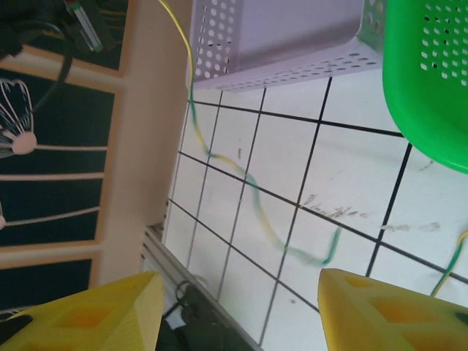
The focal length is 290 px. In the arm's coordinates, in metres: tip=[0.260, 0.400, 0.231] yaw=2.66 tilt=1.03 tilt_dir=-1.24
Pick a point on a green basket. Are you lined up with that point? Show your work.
Green basket: at (426, 32)
Where the gripper would land if lowered straight down: (449, 246)
Gap right in the picture: about 0.027 m (measured parallel to the ground, though from here the point appears left of the landing spot)
Gap up in the picture: about 0.135 m
Picture right, in the arm's axes = (cos(yaw), sin(yaw)) = (cos(2.66), sin(2.66)) = (-0.886, 0.463)
Picture up, in the arm's axes = (-sin(yaw), cos(yaw)) = (-0.463, -0.886)
Move = gap right * picture right + gap up * picture up = 0.027 * (-0.886, 0.463) + 0.135 * (-0.463, -0.886) = (-0.086, -0.107) m
Target = tip + move = (0.260, 0.400) + (-0.086, -0.107) = (0.174, 0.293) m
Length of the move = sqrt((-0.086)^2 + (-0.107)^2) = 0.137 m
Lined up (within 0.02 m)? 0.137 >= 0.02, so no
